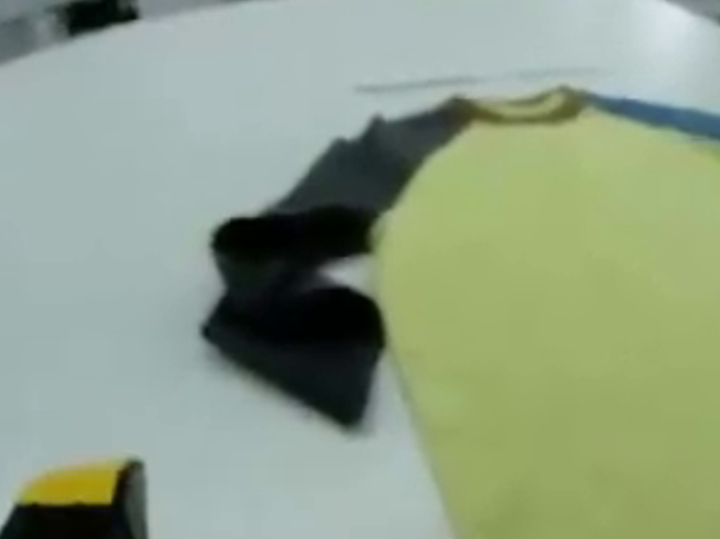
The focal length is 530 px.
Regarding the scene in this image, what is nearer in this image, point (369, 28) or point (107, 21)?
point (369, 28)

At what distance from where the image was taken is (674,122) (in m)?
0.42

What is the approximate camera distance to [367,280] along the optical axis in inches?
11.70

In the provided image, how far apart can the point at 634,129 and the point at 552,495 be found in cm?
35.3

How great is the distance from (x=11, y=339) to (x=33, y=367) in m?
0.04

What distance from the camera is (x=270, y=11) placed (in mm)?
868

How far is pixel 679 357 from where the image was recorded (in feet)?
0.74

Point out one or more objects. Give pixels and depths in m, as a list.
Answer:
- shirt (627, 332): 0.243 m

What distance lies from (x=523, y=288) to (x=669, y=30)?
0.73 metres

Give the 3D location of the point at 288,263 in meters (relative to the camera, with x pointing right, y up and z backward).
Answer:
(-0.040, 0.003, -0.288)

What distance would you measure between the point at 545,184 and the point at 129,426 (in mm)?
305

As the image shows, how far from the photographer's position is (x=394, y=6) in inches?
32.39

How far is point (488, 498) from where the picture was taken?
191 mm

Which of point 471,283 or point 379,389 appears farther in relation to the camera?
point 471,283

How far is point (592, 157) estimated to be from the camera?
37.7 centimetres

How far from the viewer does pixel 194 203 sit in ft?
1.24

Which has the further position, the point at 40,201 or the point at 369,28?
the point at 369,28

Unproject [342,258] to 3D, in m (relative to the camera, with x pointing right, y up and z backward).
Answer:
(-0.010, 0.007, -0.311)
